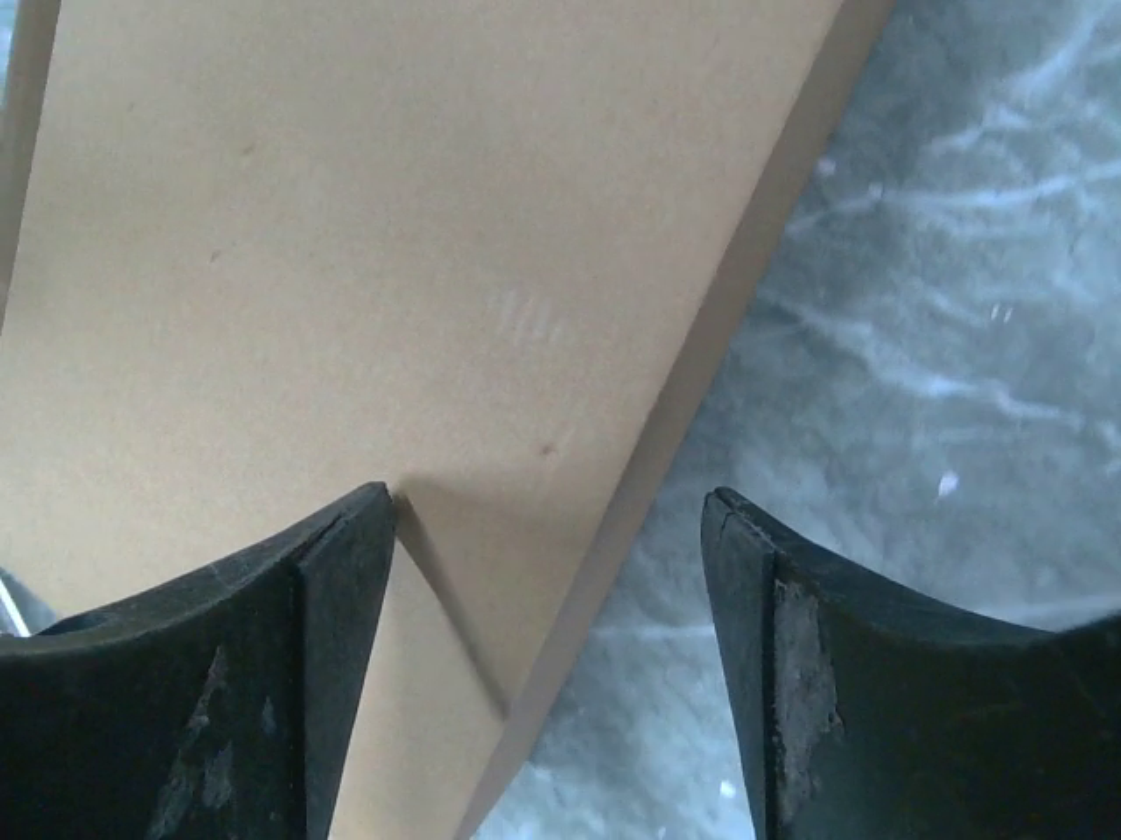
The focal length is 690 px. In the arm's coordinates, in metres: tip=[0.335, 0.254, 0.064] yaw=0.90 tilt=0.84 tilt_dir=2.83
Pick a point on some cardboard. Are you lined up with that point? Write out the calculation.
Cardboard: at (347, 244)
Spot straight below the gripper: (559, 492)
Error right in the image ~ -0.045 m
Error up in the image ~ 0.054 m
Image right, in the arm's axes = (cos(yaw), sin(yaw)) = (cos(0.90), sin(0.90)) = (0.622, 0.783)
Image up, in the arm's axes = (-sin(yaw), cos(yaw)) = (-0.783, 0.622)
Move = error right * image right + error up * image up = -0.045 * (0.622, 0.783) + 0.054 * (-0.783, 0.622) = (-0.070, -0.002) m
New position = tip + move = (0.335, 0.254) + (-0.070, -0.002) = (0.265, 0.252) m
Length of the move = sqrt((-0.070)**2 + (-0.002)**2) = 0.070 m
Lined up (within 0.02 m)? 0.070 >= 0.02, so no
